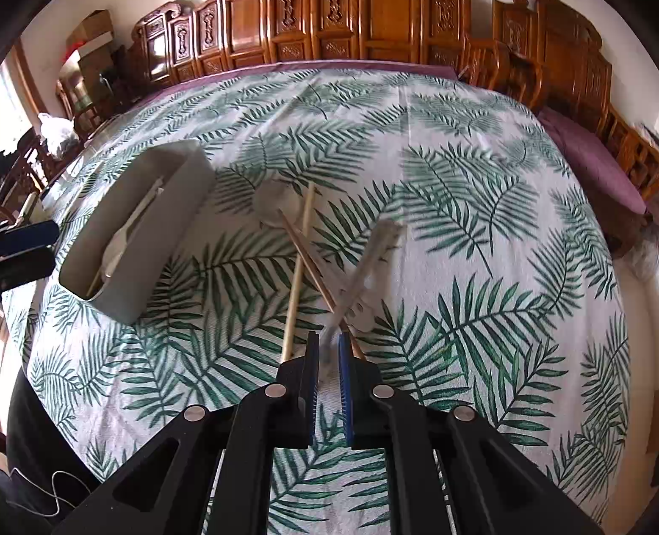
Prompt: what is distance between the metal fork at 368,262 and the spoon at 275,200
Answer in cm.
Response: Best guess: 11.4 centimeters.

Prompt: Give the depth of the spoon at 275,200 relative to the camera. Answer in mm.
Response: It's 248 millimeters away.

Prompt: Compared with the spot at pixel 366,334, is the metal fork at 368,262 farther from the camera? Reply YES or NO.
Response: YES.

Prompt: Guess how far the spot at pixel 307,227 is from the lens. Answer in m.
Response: Roughly 0.226 meters from the viewpoint.

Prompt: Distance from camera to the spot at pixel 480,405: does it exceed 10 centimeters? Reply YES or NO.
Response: YES.

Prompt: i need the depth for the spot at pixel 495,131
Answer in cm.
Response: It's 31.5 centimeters away.

